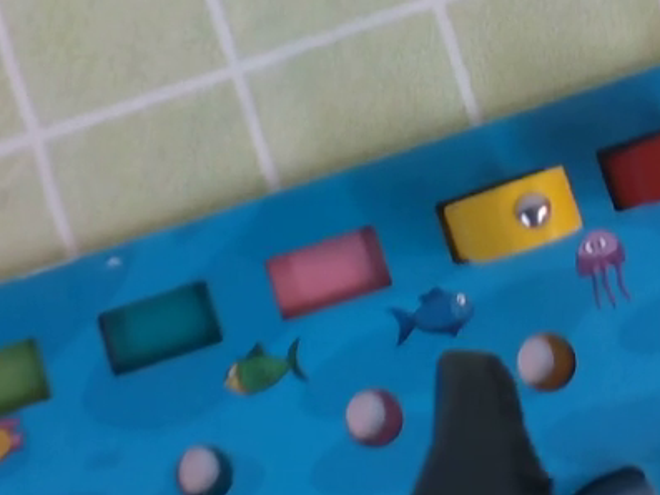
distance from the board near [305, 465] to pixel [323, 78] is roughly 87 mm
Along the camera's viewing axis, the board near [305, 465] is 221 mm out.
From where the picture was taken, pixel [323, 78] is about 230 mm away.
